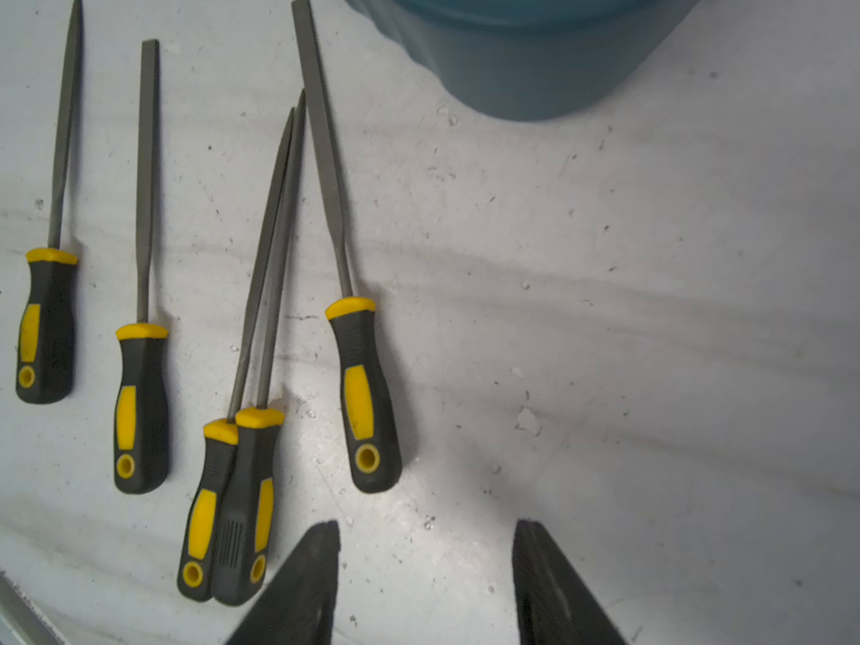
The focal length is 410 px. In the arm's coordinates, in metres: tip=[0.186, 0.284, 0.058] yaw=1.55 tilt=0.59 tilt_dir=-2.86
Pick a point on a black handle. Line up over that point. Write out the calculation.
Black handle: at (45, 355)
Where the gripper would land: (458, 485)
Error right in the picture ≈ -0.169 m
Error up in the picture ≈ 0.041 m
Picture right, in the arm's axes = (cos(yaw), sin(yaw)) = (cos(1.55), sin(1.55)) = (0.021, 1.000)
Picture up, in the arm's axes = (-sin(yaw), cos(yaw)) = (-1.000, 0.021)
Move = error right × picture right + error up × picture up = -0.169 × (0.021, 1.000) + 0.041 × (-1.000, 0.021) = (-0.045, -0.168) m
Target = tip + move = (0.186, 0.284) + (-0.045, -0.168) = (0.141, 0.116) m
Length of the move = √((-0.045)² + (-0.168)²) = 0.174 m
Lined up already (within 0.02 m)? 0.174 ≥ 0.02, so no
